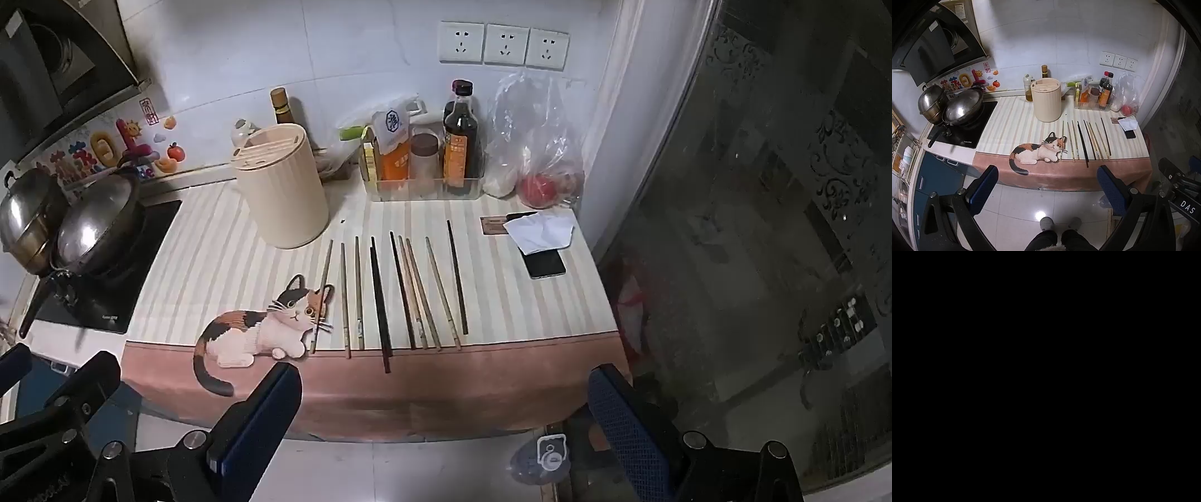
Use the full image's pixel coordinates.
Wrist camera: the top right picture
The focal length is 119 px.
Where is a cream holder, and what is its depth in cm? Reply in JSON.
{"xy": [1046, 100], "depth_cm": 53.3}
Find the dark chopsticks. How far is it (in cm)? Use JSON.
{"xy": [1082, 143], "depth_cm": 56.2}
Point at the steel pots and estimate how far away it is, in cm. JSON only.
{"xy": [963, 108], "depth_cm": 57.8}
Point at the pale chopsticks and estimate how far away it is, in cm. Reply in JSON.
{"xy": [1097, 142], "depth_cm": 55.7}
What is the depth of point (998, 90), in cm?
81.0
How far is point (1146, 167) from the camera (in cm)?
44.6
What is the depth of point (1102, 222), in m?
0.845
